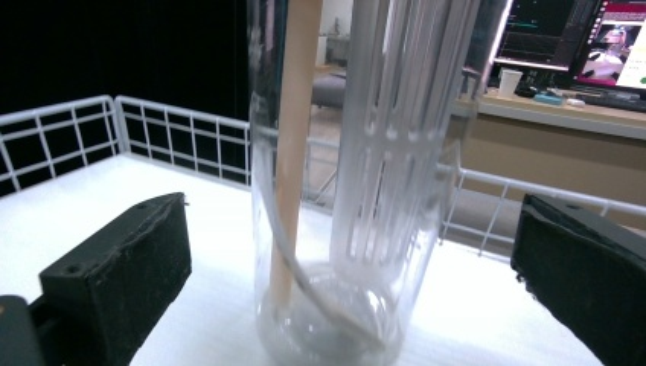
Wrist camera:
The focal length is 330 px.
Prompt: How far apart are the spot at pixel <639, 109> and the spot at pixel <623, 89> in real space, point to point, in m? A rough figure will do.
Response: About 0.2m apart.

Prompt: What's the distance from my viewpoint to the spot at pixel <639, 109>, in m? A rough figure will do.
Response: The camera is 1.3m from the spot at pixel <639, 109>.

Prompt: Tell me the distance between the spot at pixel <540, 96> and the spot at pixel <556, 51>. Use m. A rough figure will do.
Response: They're about 0.4m apart.

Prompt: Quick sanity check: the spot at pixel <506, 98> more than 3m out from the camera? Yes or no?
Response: No

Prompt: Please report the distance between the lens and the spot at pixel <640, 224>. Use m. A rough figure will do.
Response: Around 1.3m.

